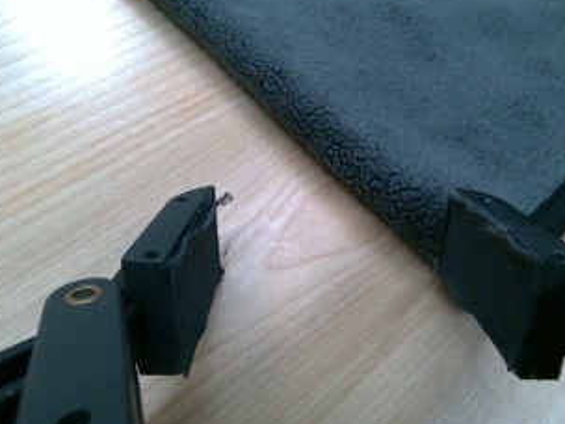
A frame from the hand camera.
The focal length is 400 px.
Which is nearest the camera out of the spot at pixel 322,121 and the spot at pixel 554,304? the spot at pixel 554,304
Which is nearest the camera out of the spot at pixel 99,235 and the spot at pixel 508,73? the spot at pixel 99,235
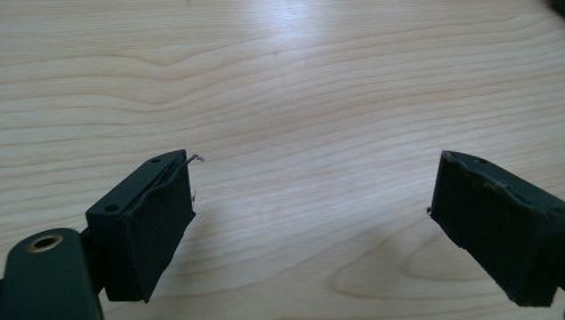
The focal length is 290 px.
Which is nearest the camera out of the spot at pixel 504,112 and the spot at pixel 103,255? the spot at pixel 103,255
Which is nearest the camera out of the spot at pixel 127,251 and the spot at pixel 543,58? the spot at pixel 127,251
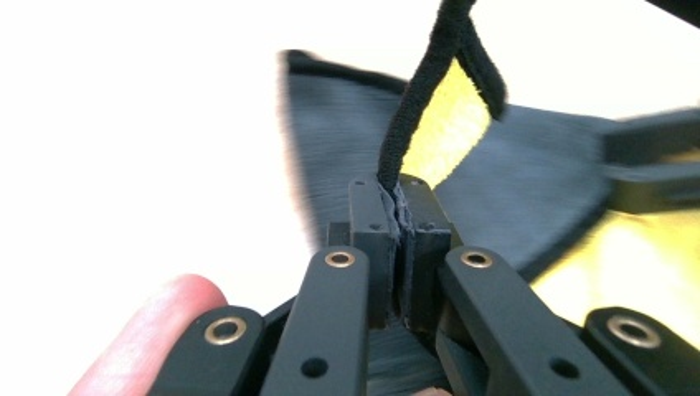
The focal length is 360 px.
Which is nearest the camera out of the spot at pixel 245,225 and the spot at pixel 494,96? the spot at pixel 494,96
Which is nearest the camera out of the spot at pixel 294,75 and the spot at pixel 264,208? the spot at pixel 264,208
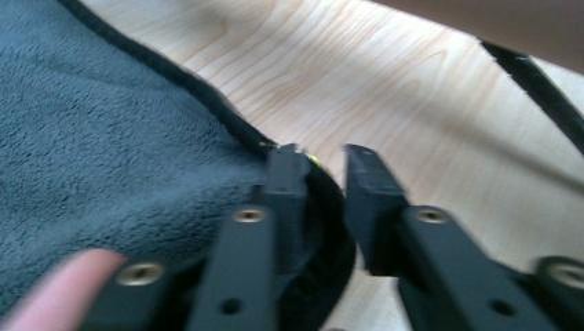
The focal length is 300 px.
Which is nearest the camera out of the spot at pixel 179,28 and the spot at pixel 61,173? the spot at pixel 61,173
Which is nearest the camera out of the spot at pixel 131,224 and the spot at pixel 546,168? the spot at pixel 131,224
